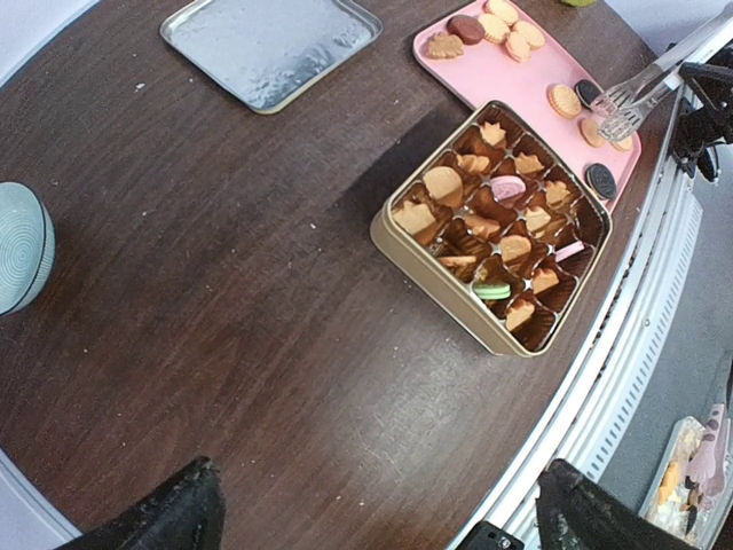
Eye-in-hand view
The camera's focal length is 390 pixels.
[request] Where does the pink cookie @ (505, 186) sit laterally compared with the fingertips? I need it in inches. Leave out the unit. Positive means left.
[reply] -4.5
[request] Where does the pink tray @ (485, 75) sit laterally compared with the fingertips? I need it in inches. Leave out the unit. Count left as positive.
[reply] -4.8
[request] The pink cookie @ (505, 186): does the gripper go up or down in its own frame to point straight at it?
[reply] up
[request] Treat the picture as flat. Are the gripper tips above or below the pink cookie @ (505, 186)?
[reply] below
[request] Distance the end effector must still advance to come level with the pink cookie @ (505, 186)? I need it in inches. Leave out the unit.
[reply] 10.9
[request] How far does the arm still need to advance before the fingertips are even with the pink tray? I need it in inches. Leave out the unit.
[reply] 15.7
